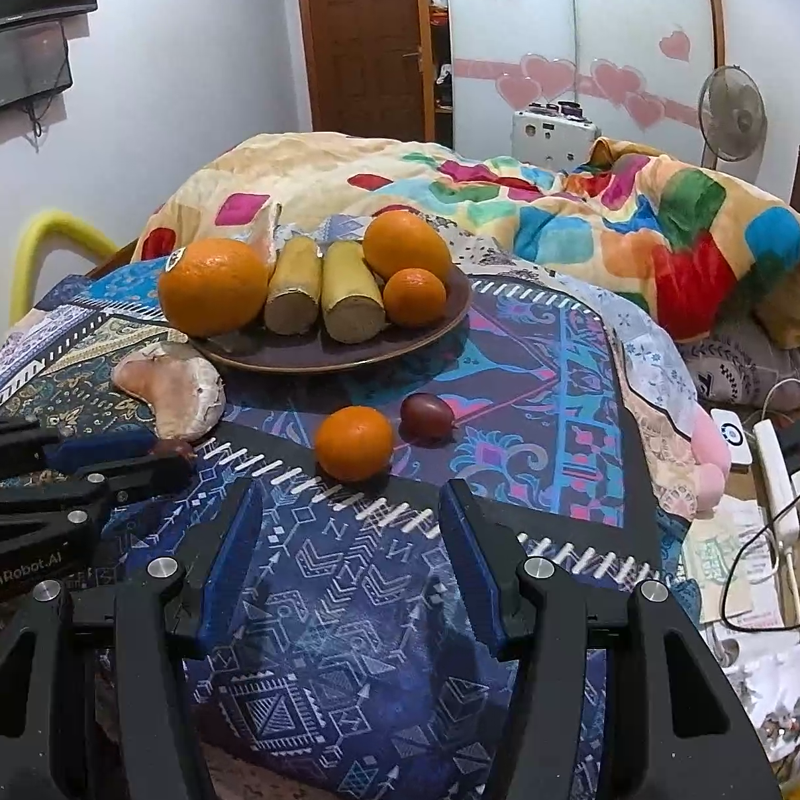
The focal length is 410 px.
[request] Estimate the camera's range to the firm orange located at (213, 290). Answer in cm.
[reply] 20.7
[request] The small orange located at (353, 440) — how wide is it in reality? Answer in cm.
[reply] 3.3
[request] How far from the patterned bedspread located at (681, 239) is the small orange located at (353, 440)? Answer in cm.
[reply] 63.5
